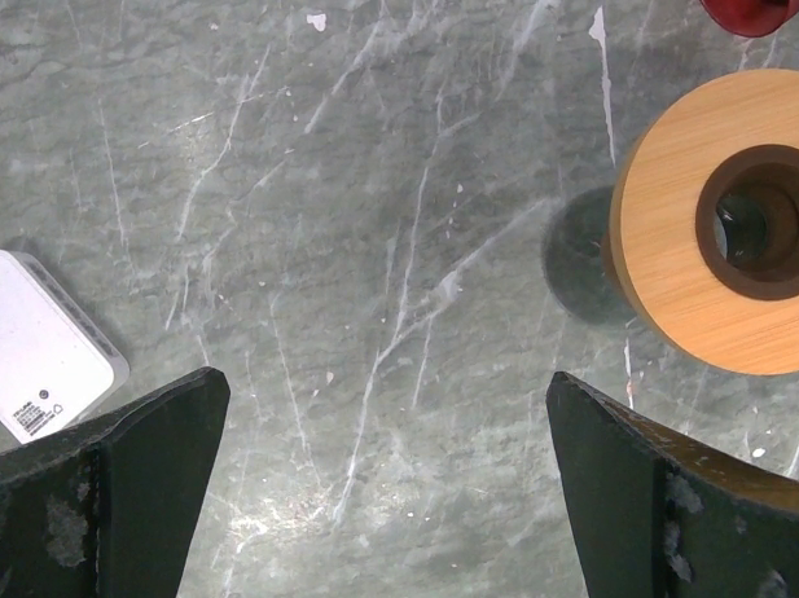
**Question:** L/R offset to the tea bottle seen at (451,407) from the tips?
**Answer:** The camera can't see the tea bottle from here.

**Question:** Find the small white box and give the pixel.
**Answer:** (21,342)

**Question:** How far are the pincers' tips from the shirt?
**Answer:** I don't see the shirt anywhere in the frame.

